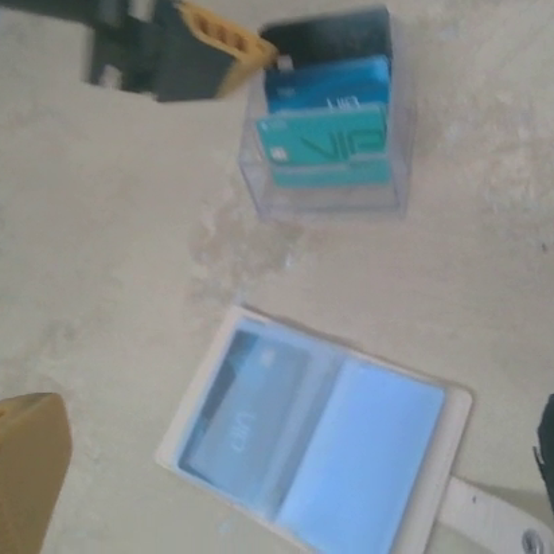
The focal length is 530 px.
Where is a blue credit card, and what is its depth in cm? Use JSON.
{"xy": [229, 449], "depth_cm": 30.4}
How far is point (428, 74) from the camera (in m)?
0.40
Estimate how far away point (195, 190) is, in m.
0.42
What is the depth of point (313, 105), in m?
0.35
